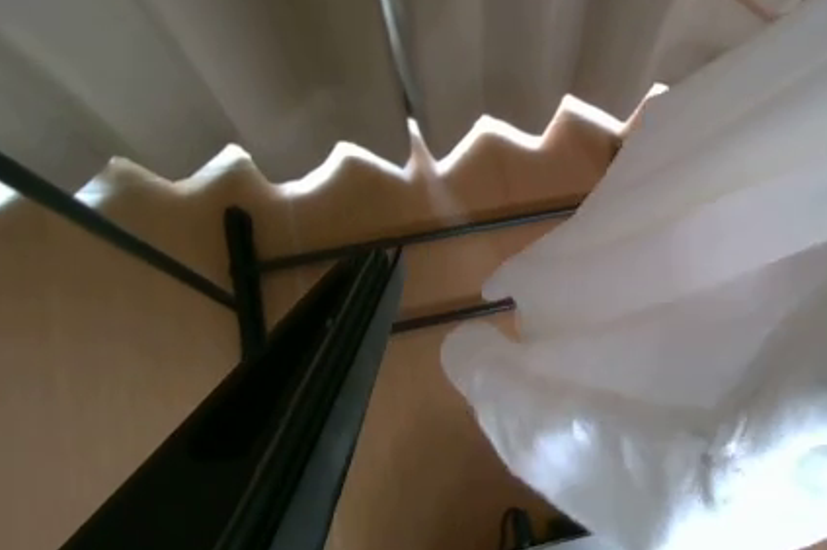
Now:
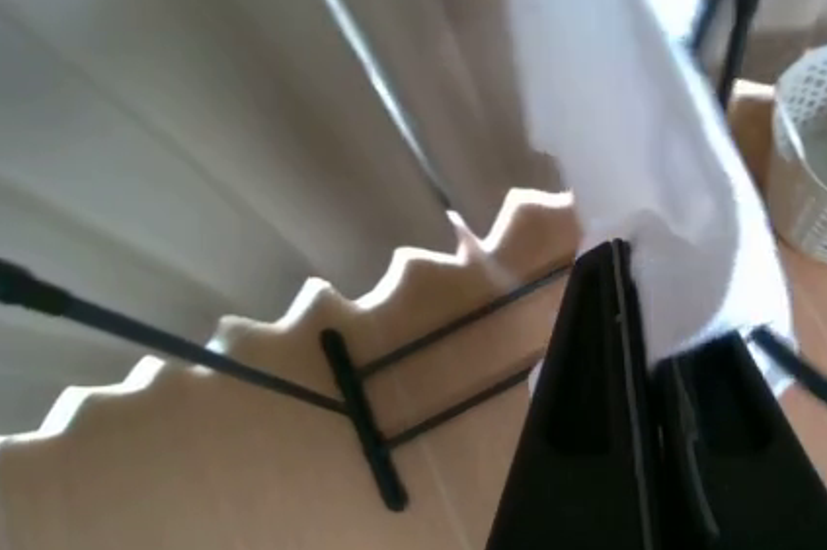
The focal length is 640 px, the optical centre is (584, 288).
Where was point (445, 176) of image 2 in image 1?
[417, 81]
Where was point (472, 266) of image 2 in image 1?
[417, 184]
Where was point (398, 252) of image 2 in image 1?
[340, 146]
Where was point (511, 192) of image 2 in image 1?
[482, 118]
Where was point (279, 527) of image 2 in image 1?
[121, 410]
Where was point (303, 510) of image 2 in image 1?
[154, 398]
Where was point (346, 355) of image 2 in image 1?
[250, 243]
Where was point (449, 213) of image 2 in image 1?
[409, 121]
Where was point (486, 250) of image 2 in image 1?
[437, 172]
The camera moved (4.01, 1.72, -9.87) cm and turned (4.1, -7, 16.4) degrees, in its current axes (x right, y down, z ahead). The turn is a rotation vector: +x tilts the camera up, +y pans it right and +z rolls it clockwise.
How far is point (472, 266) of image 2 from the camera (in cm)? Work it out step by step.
In image 1: (417, 184)
Lens distortion: small
With the camera's turn undone = (417, 184) rotated by (-4.1, 7, -16.4) degrees = (483, 271)
Disparity in x = 483 - 472 = 11 px
Pixels from centre = 483 - 584 = -101 px
Depth = (focal length · move right - pixels from centre · move ahead) / disparity = (640 · 4.01 - (-101) · (-9.87)) / 11 = (2566.4 - 996.87) / 11 = 1569.53 / 11 = 142.7 cm
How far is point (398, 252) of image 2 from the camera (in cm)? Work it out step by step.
In image 1: (340, 146)
Lens distortion: small
With the camera's turn undone = (340, 146) rotated by (-4.1, 7, -16.4) degrees = (405, 257)
Disparity in x = 405 - 398 = 7 px, too small to triangulate
Depth ≈ 139.8 cm
